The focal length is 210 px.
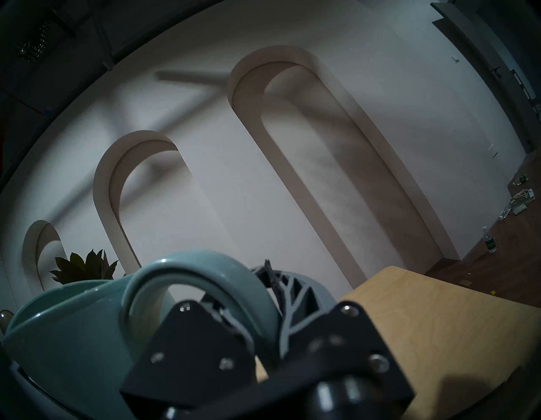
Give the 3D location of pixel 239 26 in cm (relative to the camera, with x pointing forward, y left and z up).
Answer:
(153.8, 24.0, 155.6)

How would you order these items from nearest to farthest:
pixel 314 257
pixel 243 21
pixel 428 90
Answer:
pixel 314 257 → pixel 428 90 → pixel 243 21

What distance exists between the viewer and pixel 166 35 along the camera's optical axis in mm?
1580

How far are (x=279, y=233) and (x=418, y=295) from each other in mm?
1085

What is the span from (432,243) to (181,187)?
2030mm

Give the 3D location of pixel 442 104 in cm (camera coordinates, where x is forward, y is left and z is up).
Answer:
(137.0, -139.3, 83.1)

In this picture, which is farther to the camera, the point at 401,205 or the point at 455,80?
the point at 455,80

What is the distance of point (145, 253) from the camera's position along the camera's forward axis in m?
1.570

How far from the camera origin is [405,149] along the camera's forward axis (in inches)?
52.97

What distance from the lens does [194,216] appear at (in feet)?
5.148

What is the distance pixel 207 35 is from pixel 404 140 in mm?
1805

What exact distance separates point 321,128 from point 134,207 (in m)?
1.657

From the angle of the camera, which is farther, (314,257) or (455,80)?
(455,80)

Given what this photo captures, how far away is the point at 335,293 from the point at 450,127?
1533mm

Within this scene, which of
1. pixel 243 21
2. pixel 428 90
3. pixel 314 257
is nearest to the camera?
pixel 314 257

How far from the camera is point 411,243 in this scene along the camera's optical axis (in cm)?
146.1

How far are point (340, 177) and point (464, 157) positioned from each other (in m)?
0.987

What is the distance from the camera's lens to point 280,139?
5.290 ft

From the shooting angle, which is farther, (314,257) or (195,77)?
(195,77)

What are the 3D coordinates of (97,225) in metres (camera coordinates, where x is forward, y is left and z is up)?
(1.413, 1.298, -0.130)

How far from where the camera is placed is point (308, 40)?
1.485 metres

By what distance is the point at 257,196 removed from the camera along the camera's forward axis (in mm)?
1369

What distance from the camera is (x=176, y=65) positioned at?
1527 mm
